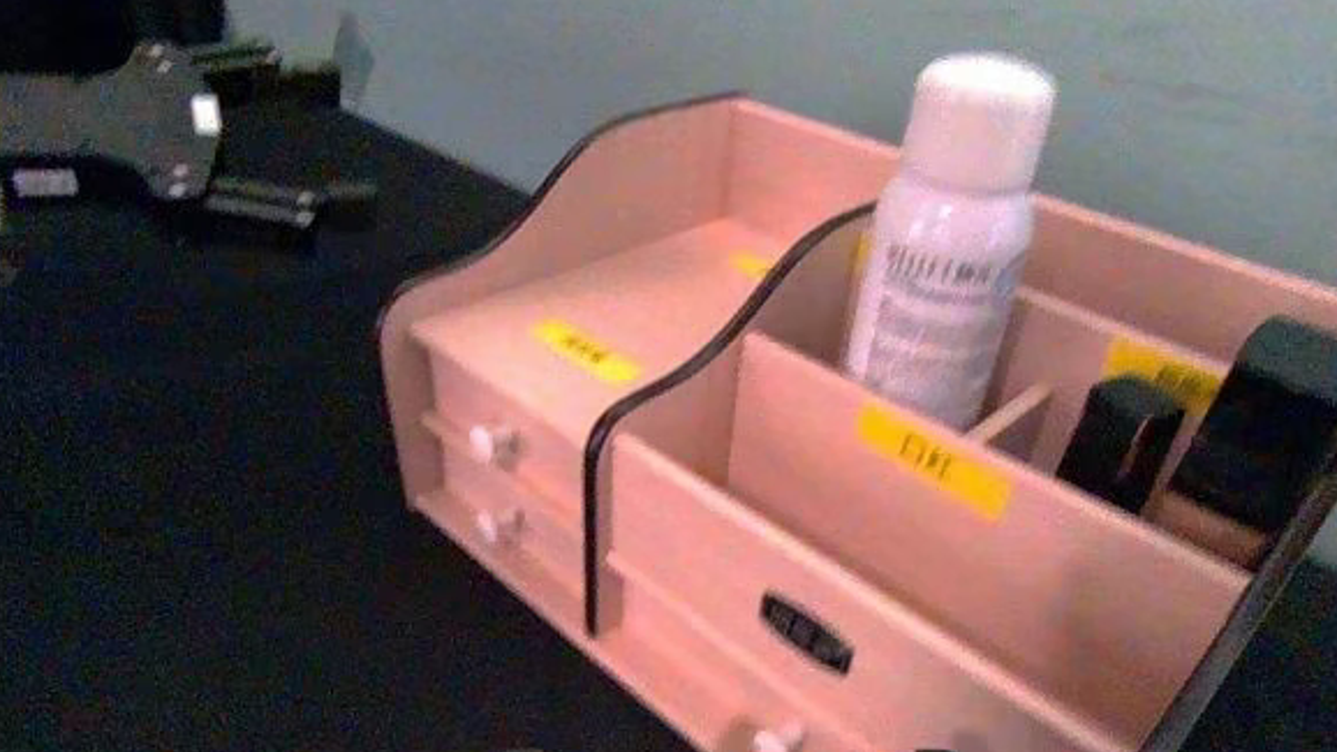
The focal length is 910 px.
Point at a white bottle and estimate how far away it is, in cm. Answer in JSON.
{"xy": [951, 225], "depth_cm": 23.9}
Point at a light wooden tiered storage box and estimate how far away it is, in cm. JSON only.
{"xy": [628, 422], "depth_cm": 27.3}
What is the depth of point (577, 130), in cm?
61.3
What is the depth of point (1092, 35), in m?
0.374
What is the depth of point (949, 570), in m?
0.272
